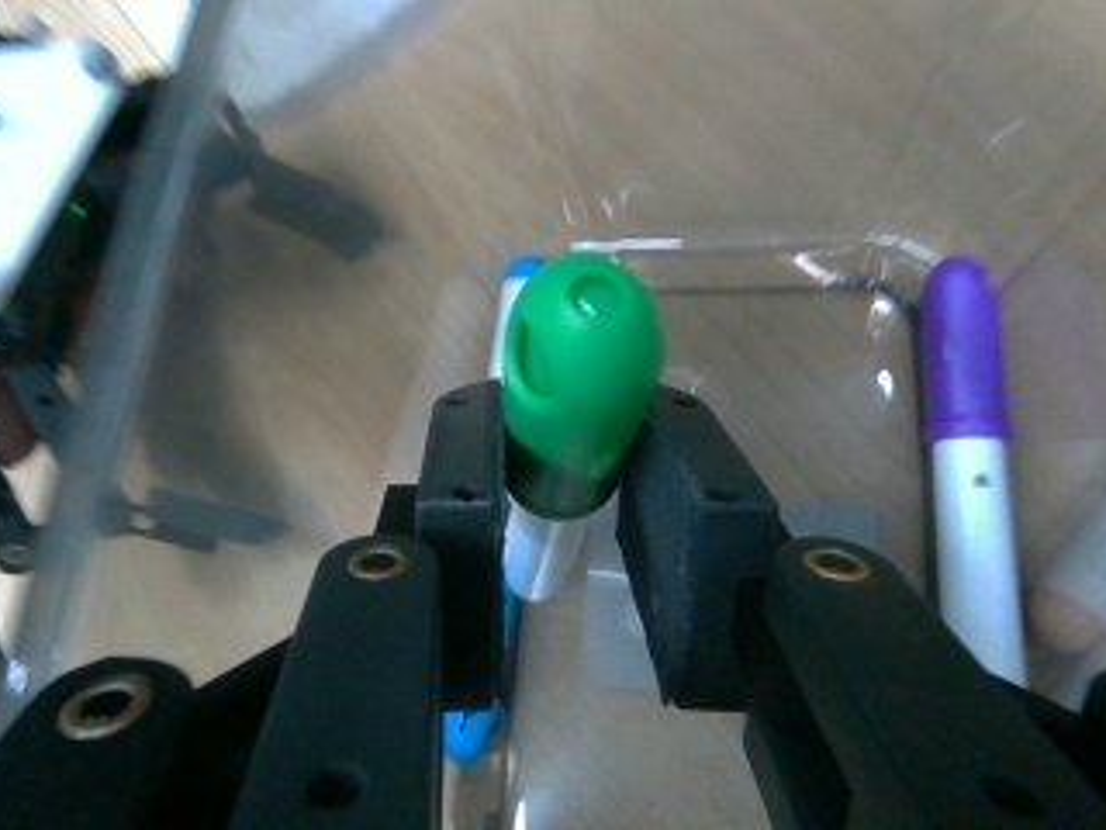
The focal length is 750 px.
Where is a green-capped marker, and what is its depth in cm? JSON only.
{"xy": [585, 337], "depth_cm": 8.5}
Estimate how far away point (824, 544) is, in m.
0.075
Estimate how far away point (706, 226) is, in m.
0.222
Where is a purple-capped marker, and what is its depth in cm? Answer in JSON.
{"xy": [966, 413], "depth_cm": 17.1}
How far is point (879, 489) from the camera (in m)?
0.190
